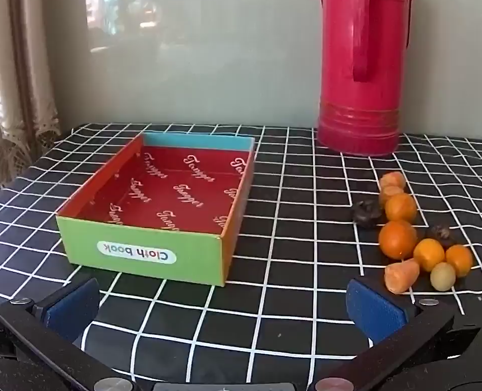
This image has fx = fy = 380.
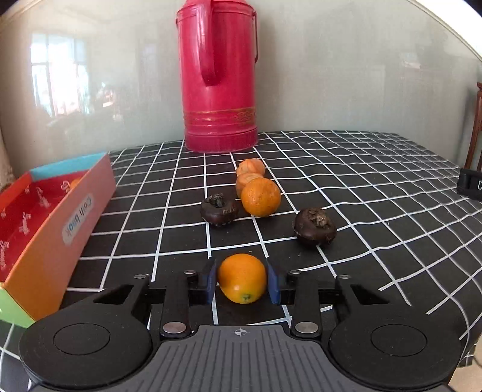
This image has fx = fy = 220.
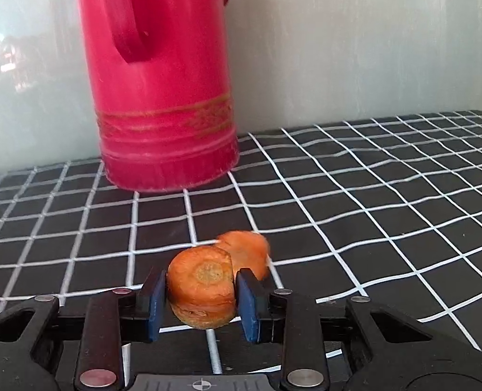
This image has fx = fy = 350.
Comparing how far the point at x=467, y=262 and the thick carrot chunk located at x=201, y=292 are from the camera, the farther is the point at x=467, y=262.
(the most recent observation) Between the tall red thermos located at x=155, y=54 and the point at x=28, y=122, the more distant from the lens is the point at x=28, y=122.
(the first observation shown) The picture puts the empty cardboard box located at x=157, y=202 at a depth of 0.458 meters.
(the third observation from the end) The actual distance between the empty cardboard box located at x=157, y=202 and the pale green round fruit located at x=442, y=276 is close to 0.333 meters.
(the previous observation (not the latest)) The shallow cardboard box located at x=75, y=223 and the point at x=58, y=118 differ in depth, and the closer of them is the shallow cardboard box located at x=75, y=223.
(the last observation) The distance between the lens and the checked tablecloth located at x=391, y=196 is 0.292 meters.
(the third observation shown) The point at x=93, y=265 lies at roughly 0.227 meters from the camera.
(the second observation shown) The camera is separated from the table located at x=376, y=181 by 0.286 meters.
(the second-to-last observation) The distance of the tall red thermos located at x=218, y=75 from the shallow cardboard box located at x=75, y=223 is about 0.295 meters.
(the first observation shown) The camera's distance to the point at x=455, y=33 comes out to 0.595 meters.
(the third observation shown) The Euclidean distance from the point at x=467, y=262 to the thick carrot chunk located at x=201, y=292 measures 0.191 meters.
